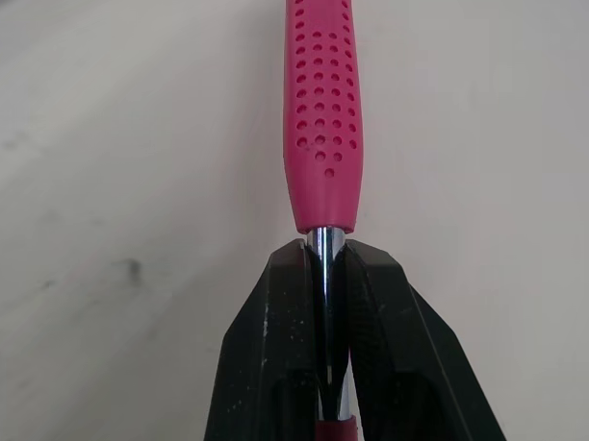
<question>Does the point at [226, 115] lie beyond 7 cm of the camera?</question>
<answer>Yes.</answer>
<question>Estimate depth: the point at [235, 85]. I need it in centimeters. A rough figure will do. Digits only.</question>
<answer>15</answer>
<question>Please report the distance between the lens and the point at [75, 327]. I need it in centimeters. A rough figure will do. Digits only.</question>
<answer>12</answer>
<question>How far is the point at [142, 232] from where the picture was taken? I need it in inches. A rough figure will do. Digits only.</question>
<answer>5</answer>
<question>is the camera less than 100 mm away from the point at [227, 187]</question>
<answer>No.</answer>
